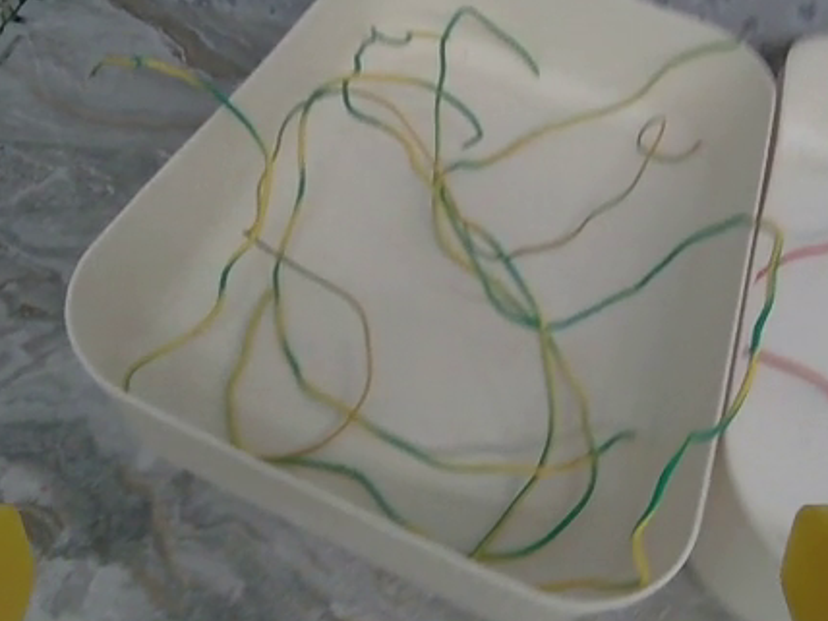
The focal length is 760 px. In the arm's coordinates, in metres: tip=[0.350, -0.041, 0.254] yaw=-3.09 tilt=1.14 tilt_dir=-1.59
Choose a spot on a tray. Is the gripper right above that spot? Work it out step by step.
Tray: pixel (455, 374)
Spot straight below the gripper: below the picture
Offset right in the picture ≈ 0.058 m
Offset up in the picture ≈ 0.164 m
Picture right, in the arm's axes = (cos(yaw), sin(yaw)) = (cos(-3.09), sin(-3.09)) = (-0.999, -0.052)
Picture up, in the arm's axes = (-sin(yaw), cos(yaw)) = (0.052, -0.999)
Move = offset right · picture right + offset up · picture up = 0.058 · (-0.999, -0.052) + 0.164 · (0.052, -0.999) = (-0.049, -0.167) m
New position = tip + move = (0.350, -0.041) + (-0.049, -0.167) = (0.301, -0.208) m
Length of the move = √((-0.049)² + (-0.167)²) = 0.174 m
Lined up (within 0.02 m)? 0.174 ≥ 0.02, so no
